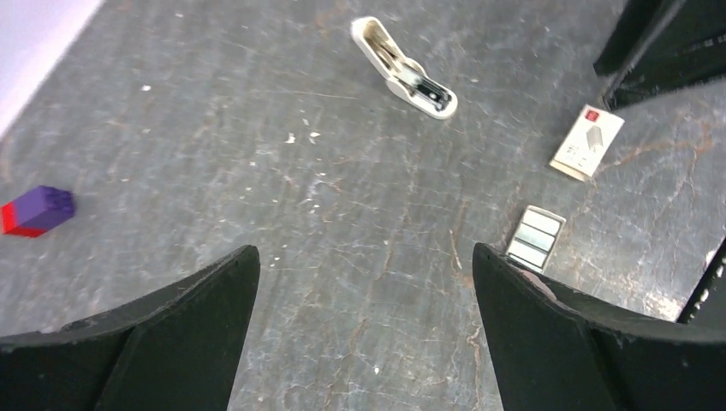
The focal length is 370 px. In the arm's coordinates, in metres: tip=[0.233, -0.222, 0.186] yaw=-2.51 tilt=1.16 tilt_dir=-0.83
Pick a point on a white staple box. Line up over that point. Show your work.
White staple box: at (586, 141)
Where the gripper would land: (417, 280)
Error right in the picture ≈ 0.140 m
Error up in the picture ≈ 0.102 m
Picture right, in the arm's axes = (cos(yaw), sin(yaw)) = (cos(-2.51), sin(-2.51)) = (-0.807, -0.590)
Picture up, in the arm's axes = (-sin(yaw), cos(yaw)) = (0.590, -0.807)
Move = error right * picture right + error up * picture up = 0.140 * (-0.807, -0.590) + 0.102 * (0.590, -0.807) = (-0.053, -0.165) m
Goal = tip + move = (0.233, -0.222) + (-0.053, -0.165) = (0.180, -0.387) m
Length of the move = sqrt((-0.053)^2 + (-0.165)^2) = 0.173 m
Lined up to begin with (within 0.02 m)? 0.173 >= 0.02, so no
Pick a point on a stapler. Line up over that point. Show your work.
Stapler: at (402, 68)
Where the gripper would land: (417, 280)
Error right in the picture ≈ -0.001 m
Error up in the picture ≈ 0.185 m
Picture right, in the arm's axes = (cos(yaw), sin(yaw)) = (cos(-2.51), sin(-2.51)) = (-0.807, -0.590)
Picture up, in the arm's axes = (-sin(yaw), cos(yaw)) = (0.590, -0.807)
Move = error right * picture right + error up * picture up = -0.001 * (-0.807, -0.590) + 0.185 * (0.590, -0.807) = (0.110, -0.149) m
Goal = tip + move = (0.233, -0.222) + (0.110, -0.149) = (0.343, -0.371) m
Length of the move = sqrt(0.110^2 + (-0.149)^2) = 0.185 m
Lined up to begin with (within 0.02 m)? 0.185 >= 0.02, so no
